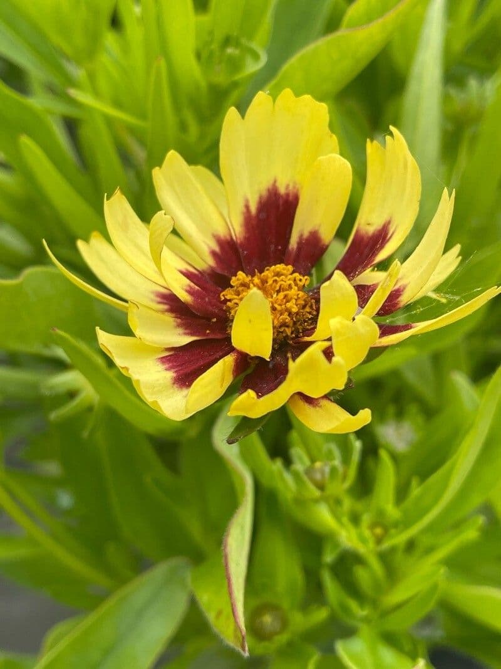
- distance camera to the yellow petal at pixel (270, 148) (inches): 5
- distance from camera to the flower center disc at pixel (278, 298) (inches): 5
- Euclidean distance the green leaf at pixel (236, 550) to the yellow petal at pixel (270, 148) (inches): 2
